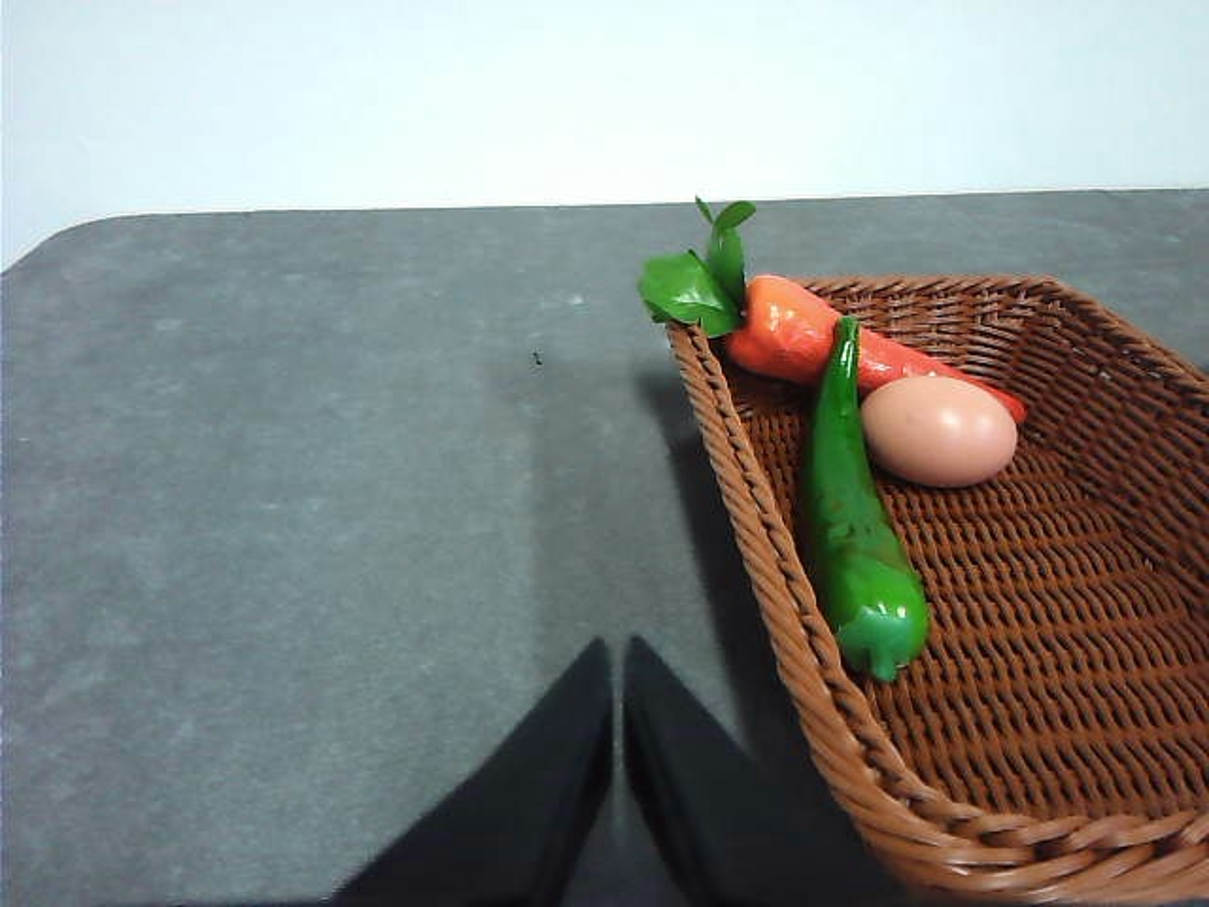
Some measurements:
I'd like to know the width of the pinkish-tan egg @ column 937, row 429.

56 mm

